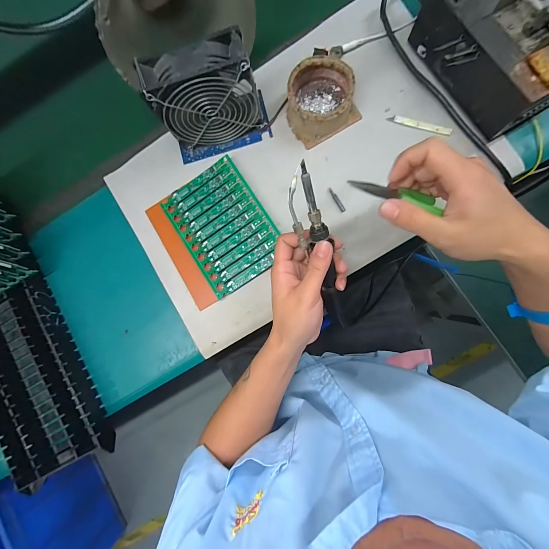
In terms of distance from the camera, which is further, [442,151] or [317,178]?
[317,178]

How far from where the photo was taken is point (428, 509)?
20.2 cm

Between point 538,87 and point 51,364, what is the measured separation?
2.242 feet

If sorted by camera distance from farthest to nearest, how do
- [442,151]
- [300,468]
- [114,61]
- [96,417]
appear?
1. [96,417]
2. [114,61]
3. [300,468]
4. [442,151]

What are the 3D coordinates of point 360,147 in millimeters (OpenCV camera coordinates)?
(121, -177, 378)

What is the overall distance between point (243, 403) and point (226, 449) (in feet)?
0.199

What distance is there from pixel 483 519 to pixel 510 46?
0.434 meters

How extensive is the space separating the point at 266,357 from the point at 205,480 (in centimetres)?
15.4

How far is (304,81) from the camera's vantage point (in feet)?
1.236

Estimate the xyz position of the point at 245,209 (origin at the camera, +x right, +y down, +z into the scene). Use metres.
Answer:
(-0.041, -0.090, 0.374)

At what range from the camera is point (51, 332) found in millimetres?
380

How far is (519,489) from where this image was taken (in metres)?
0.190

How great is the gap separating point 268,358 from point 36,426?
36.8 centimetres

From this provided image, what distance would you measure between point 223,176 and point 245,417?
0.318 meters

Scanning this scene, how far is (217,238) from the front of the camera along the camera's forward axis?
0.379 meters

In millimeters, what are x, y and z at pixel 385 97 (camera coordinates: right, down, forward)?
(154, -245, 374)

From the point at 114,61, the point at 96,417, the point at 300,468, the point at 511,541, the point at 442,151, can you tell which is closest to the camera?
the point at 511,541

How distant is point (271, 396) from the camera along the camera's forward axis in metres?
0.335

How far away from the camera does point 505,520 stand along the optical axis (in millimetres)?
174

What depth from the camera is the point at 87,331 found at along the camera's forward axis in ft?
1.385

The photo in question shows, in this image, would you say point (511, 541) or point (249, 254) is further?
point (249, 254)

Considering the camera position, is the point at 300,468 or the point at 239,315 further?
the point at 239,315

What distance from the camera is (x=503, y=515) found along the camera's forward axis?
0.580 feet
